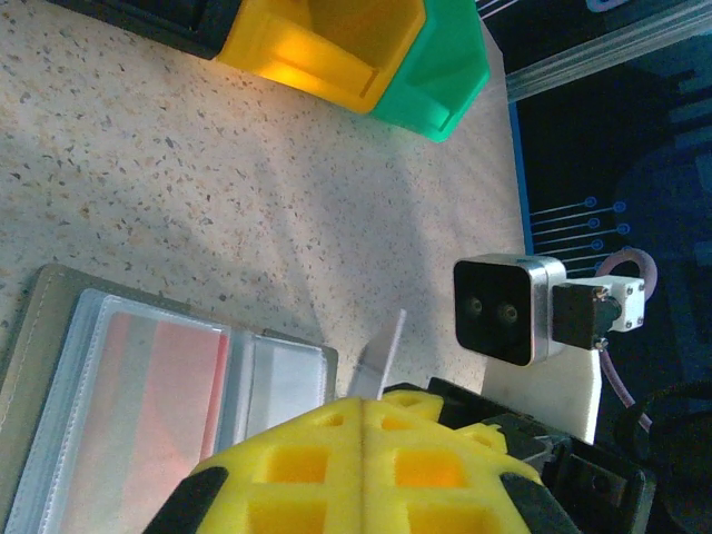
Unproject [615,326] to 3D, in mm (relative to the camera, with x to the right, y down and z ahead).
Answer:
(102, 24, 168)

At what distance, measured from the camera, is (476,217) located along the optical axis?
19.93 inches

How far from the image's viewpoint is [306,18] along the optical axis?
28.6 centimetres

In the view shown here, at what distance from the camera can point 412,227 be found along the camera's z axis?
1.220 ft

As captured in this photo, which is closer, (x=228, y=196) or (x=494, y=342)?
(x=494, y=342)

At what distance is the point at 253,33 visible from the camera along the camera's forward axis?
0.19m

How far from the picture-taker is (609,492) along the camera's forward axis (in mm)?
145

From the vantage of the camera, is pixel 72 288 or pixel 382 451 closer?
pixel 382 451

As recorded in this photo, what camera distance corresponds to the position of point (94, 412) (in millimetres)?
143

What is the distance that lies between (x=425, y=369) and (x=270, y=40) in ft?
0.86

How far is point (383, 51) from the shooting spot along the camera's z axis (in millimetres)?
265

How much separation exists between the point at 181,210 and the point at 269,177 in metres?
0.06

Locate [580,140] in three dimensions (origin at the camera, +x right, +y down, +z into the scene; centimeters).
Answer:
(38.4, -21.5, 73.6)

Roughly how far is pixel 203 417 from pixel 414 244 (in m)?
0.24

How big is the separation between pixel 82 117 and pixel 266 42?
0.09 meters

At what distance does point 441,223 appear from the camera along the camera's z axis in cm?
42.3

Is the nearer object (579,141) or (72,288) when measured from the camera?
(72,288)
